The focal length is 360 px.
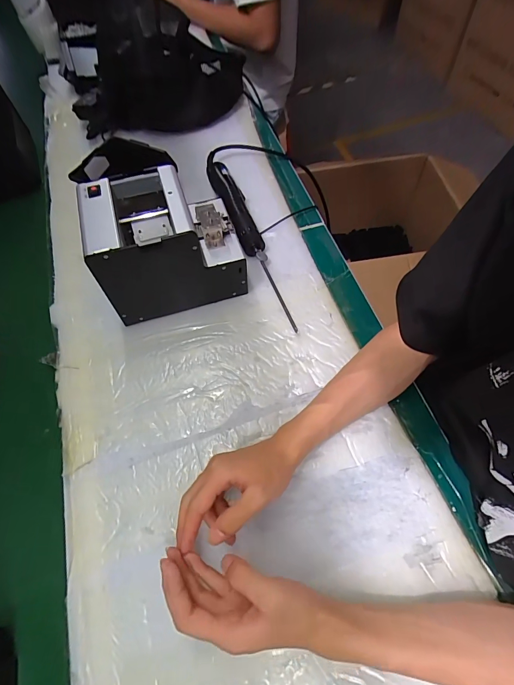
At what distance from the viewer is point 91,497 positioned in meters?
0.392

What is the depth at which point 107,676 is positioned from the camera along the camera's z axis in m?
0.318

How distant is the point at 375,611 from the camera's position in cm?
30.0

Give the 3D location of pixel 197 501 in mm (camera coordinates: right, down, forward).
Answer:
(-57, 151, 338)

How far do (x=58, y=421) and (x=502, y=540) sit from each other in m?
0.486

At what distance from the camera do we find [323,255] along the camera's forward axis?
559mm

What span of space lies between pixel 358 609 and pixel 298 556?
75mm

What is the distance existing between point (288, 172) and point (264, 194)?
0.082 m

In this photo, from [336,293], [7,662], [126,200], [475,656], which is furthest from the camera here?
[336,293]

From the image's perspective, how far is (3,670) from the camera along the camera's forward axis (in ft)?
1.060

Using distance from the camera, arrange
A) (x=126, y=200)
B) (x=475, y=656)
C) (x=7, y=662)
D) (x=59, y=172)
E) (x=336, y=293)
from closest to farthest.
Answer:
(x=475, y=656)
(x=7, y=662)
(x=126, y=200)
(x=336, y=293)
(x=59, y=172)

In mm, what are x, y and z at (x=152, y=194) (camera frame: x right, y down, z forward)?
(-139, -196, 471)

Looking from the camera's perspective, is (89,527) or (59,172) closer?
(89,527)

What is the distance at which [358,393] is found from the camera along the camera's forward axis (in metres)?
0.393

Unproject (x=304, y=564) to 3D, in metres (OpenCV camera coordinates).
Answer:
(0.047, 0.223, 0.356)

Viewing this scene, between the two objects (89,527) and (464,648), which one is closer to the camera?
(464,648)

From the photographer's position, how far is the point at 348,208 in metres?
1.292

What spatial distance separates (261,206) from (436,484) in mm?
479

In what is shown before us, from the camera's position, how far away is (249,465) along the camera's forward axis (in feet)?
1.125

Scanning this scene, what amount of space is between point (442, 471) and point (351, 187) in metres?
1.062

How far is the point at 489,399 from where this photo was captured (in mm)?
315

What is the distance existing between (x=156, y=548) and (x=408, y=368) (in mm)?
335

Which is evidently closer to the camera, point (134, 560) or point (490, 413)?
point (490, 413)
